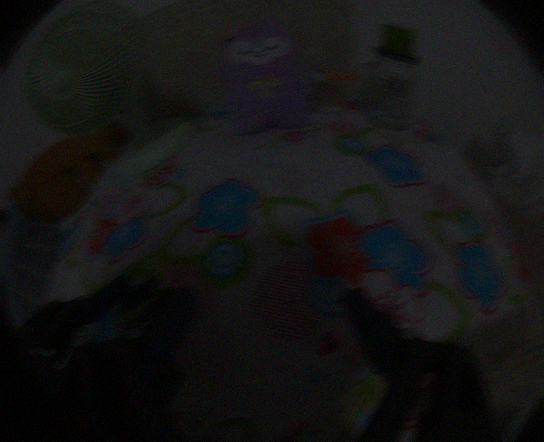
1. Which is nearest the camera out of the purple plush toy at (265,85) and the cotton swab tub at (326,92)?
The purple plush toy
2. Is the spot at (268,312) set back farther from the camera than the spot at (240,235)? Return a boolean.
False
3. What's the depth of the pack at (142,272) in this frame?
152 mm
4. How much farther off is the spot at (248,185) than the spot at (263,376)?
107 mm
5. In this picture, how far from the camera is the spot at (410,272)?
147 mm
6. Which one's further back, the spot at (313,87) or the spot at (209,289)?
The spot at (313,87)
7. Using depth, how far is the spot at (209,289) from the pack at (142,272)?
61 mm
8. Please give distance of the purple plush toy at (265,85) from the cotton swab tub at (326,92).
115 mm
